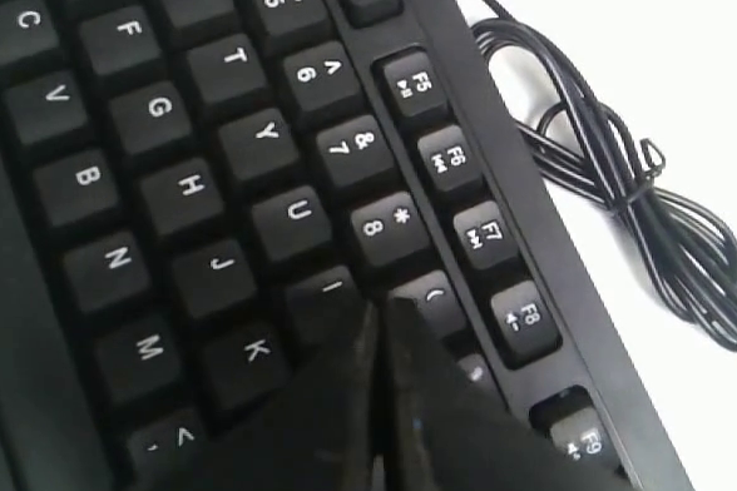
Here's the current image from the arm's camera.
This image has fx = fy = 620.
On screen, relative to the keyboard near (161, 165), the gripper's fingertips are lower.
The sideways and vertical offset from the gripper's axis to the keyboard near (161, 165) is 0.05 m left and 0.03 m up.
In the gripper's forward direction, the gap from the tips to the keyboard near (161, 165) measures 0.03 m.
